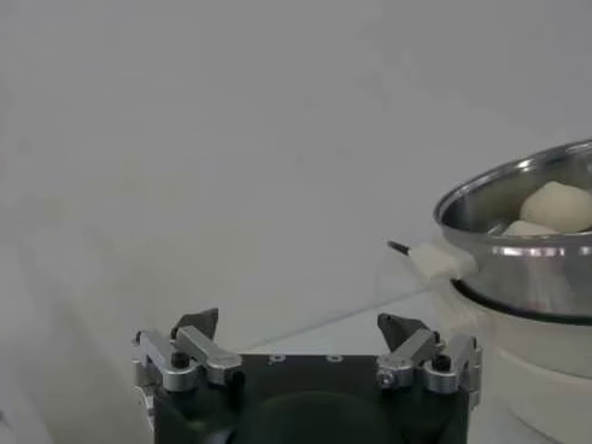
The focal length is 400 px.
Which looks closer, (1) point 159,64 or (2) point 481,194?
(2) point 481,194

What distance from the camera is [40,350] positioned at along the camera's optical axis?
735 millimetres

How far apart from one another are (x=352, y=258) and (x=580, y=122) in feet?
1.447

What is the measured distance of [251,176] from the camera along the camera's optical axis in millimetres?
673

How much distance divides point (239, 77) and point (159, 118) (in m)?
0.146

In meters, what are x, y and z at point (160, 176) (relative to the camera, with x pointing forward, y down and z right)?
(0.664, -0.077, -0.229)

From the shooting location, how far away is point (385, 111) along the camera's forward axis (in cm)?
65.7

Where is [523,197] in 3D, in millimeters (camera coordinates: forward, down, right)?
(515, -32, 290)

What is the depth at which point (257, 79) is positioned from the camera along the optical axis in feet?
2.076

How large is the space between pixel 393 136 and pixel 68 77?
53.5cm

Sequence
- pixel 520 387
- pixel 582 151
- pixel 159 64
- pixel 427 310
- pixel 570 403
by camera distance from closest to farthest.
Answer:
pixel 570 403
pixel 520 387
pixel 582 151
pixel 159 64
pixel 427 310

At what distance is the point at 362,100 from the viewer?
0.651m

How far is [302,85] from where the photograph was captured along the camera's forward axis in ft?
2.096

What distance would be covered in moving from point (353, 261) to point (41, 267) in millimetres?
564

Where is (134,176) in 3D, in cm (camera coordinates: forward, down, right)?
(66.0, -7.7, -27.4)

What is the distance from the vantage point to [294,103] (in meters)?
0.646

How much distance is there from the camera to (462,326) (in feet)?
1.337

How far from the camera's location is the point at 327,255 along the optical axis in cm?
71.8

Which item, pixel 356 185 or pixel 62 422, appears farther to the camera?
pixel 62 422

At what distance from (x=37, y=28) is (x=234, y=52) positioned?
305mm

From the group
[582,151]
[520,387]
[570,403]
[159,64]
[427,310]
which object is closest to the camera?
[570,403]

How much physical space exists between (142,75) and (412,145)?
45.5 centimetres

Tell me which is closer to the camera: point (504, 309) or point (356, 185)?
point (504, 309)
